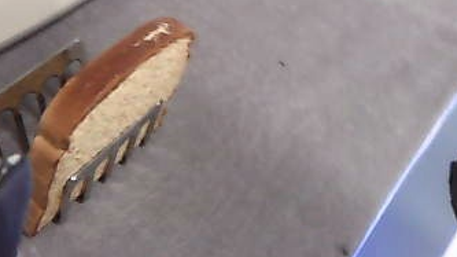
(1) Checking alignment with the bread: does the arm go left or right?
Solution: left
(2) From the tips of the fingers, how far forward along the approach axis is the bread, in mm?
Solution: 178 mm
